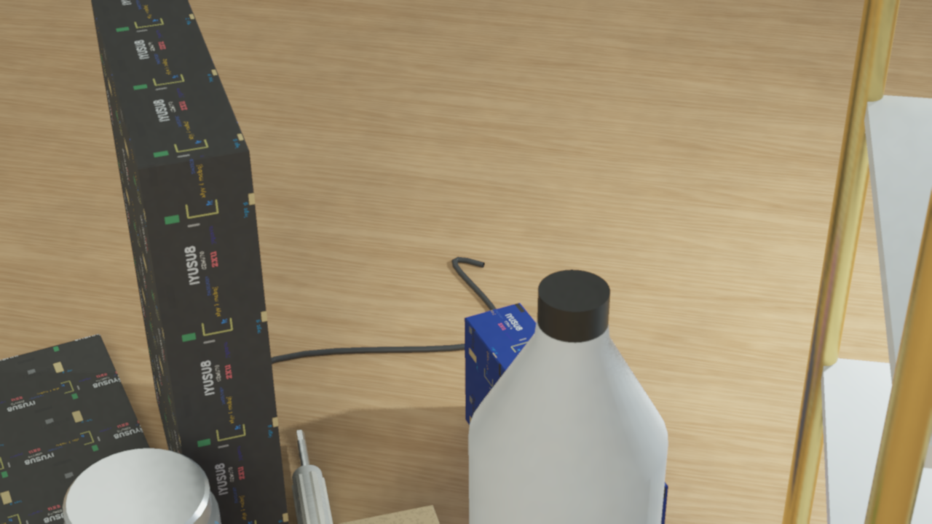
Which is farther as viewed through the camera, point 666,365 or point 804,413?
point 666,365

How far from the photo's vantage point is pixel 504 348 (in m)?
0.938

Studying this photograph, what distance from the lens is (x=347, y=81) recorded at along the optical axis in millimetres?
1429

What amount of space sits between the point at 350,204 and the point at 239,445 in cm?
45.5

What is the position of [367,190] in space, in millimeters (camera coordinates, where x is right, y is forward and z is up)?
(-84, 1264, 61)

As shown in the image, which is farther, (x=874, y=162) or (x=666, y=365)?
(x=666, y=365)

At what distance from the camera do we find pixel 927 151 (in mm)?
662

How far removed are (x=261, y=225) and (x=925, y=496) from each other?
65.9 cm

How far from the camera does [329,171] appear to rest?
4.233 feet

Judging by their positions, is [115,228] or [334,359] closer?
[334,359]

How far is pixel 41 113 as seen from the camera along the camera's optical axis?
138.1cm

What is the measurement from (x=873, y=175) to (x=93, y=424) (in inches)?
22.60

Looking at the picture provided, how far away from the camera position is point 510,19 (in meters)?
1.540

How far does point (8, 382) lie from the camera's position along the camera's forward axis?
103.8 cm

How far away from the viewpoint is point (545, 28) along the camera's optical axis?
152.1cm

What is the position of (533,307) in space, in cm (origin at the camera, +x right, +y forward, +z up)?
(5.1, 112.3, -3.5)

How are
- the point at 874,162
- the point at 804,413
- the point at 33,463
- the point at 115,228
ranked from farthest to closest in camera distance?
1. the point at 115,228
2. the point at 33,463
3. the point at 804,413
4. the point at 874,162

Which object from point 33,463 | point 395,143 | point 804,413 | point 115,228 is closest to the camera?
point 804,413

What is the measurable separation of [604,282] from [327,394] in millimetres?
462

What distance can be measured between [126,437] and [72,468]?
4.2 centimetres

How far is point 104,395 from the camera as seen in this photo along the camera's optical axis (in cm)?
102.6

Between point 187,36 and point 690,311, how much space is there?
469 millimetres

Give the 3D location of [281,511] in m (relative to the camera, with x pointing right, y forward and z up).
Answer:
(-0.107, 0.854, -0.144)
